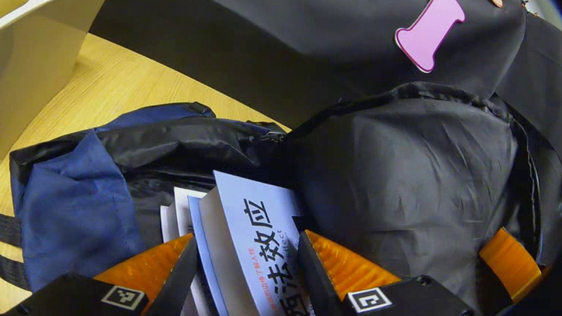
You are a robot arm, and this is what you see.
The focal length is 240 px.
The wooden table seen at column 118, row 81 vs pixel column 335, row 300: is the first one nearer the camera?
No
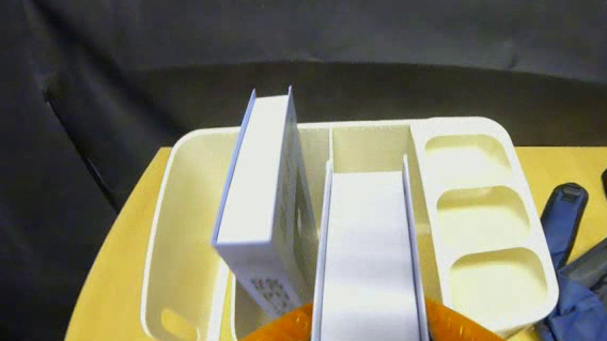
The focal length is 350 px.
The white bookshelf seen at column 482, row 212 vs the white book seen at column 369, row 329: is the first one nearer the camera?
No
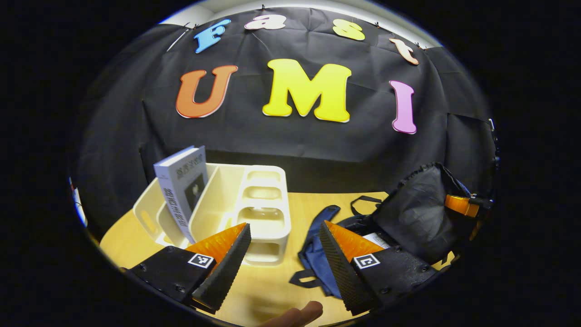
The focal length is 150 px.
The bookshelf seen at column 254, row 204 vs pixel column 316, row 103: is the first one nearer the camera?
Yes
